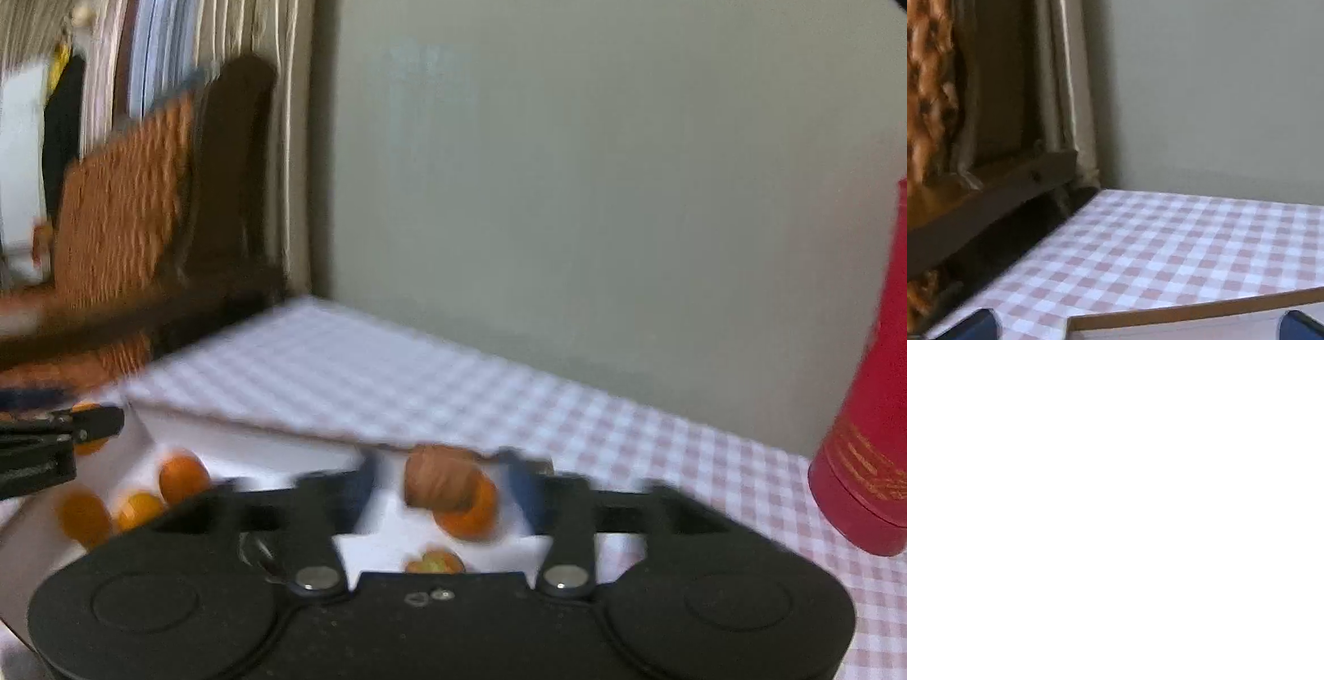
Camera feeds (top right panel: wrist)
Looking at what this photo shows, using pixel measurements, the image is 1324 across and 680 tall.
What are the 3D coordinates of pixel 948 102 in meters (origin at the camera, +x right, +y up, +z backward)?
(-0.198, 0.081, -0.479)

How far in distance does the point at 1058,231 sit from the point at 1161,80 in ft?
0.806

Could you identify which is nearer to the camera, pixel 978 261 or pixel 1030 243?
pixel 978 261

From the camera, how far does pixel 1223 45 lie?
52.1cm

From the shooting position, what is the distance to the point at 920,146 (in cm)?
48.3

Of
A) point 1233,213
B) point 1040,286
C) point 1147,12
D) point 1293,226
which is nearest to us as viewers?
point 1040,286

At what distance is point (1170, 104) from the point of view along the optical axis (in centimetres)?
57.6

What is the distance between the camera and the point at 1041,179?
0.506 metres

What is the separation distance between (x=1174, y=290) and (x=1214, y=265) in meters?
0.052

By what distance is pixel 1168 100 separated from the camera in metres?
0.575

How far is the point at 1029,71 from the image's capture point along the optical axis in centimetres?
56.7

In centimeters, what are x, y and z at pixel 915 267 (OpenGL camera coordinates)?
(-17.4, -8.0, -33.6)

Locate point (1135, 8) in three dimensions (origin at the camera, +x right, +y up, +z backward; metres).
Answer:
(0.026, 0.220, -0.561)

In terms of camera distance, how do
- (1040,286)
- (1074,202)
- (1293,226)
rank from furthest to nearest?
(1074,202) → (1293,226) → (1040,286)

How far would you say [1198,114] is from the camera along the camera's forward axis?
1.842 feet

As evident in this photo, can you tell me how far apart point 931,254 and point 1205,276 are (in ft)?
0.793

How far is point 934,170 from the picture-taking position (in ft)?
1.566

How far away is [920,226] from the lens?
1.127ft

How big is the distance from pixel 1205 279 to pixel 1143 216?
0.515 ft

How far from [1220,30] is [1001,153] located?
12.35 inches

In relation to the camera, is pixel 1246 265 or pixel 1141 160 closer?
pixel 1246 265

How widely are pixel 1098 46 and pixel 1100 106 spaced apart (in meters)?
0.088

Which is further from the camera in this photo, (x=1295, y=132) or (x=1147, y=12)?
(x=1147, y=12)
